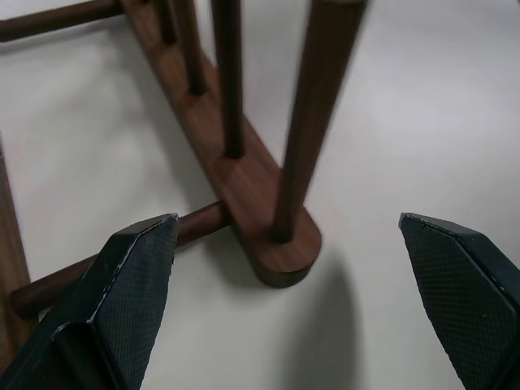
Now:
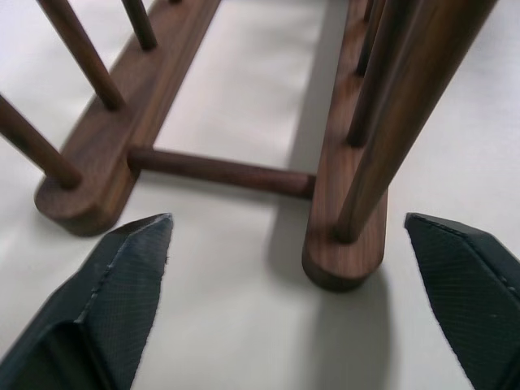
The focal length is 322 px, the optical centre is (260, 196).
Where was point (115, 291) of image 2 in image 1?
on the gripper
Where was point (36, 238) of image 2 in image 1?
out of view
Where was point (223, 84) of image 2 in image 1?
out of view
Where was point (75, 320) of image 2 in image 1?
on the gripper
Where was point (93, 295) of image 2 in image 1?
on the gripper
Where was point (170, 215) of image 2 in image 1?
on the gripper
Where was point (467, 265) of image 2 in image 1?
on the gripper
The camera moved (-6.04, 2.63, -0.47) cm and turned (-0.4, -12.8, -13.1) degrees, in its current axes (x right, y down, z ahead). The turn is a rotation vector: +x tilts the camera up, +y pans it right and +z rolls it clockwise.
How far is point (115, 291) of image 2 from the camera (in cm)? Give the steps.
Match in image 1: it moves with the camera, so can't triangulate
Depth by eye ≈ 6.6 cm
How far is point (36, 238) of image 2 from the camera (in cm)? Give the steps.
Match in image 1: out of view, so can't triangulate
Depth by eye ≈ 11.5 cm
